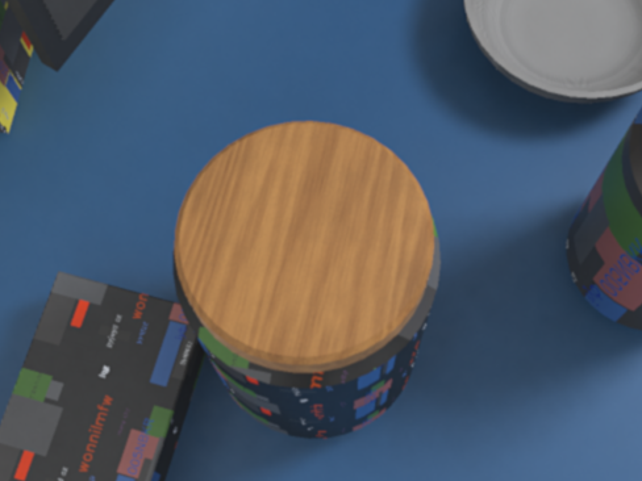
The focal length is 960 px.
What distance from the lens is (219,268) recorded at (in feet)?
0.983

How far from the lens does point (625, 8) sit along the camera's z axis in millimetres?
477

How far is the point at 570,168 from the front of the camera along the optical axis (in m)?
0.453

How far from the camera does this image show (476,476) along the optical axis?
0.405 metres

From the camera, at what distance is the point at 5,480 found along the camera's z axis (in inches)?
14.97

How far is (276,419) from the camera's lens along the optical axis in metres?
0.375

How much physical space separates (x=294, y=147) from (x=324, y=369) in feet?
0.239

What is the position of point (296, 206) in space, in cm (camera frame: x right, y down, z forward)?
(-0.8, -1.1, 30.6)

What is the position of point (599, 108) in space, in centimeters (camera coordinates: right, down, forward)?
(13.2, -6.2, 46.3)

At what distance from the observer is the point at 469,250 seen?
0.440 m

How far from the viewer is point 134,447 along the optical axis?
0.384m

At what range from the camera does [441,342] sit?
0.425 meters

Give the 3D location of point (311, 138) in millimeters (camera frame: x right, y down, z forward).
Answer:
(-3, -33, 315)
